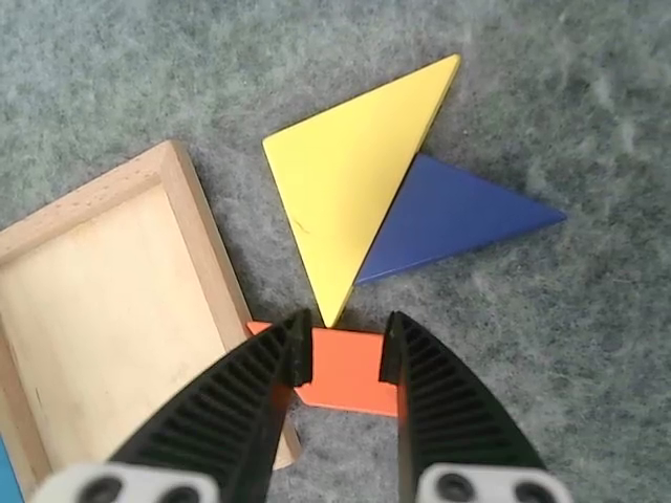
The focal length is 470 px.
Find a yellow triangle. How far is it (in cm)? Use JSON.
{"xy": [341, 161], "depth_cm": 15.7}
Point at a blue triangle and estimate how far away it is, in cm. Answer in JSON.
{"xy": [448, 212], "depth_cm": 14.8}
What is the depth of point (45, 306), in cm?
19.7
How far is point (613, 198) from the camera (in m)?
0.141
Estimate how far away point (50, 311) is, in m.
0.196
